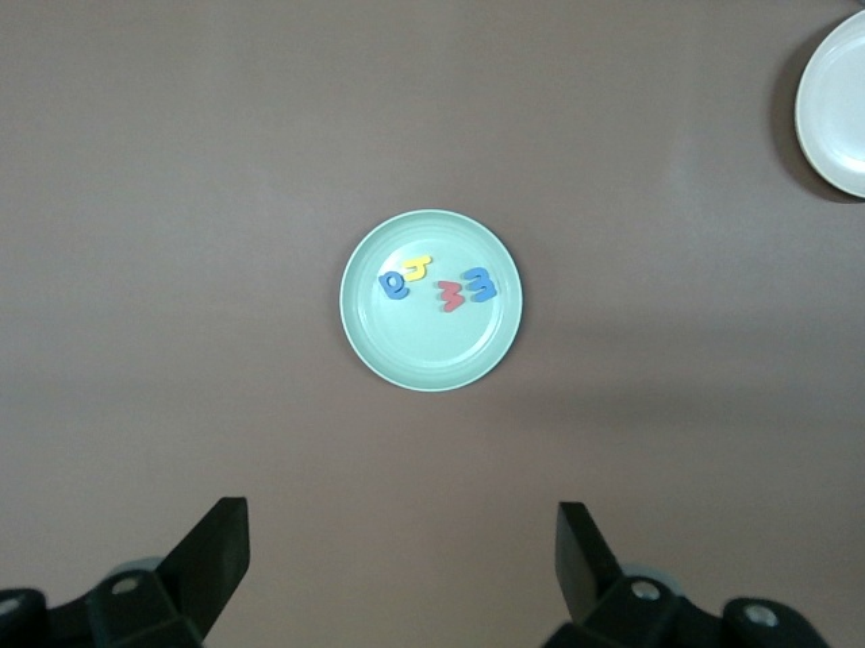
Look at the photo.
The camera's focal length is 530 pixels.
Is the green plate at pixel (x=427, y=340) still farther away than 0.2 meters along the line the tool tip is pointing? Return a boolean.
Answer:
True
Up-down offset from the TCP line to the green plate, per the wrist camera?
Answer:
Up by 0.012 meters
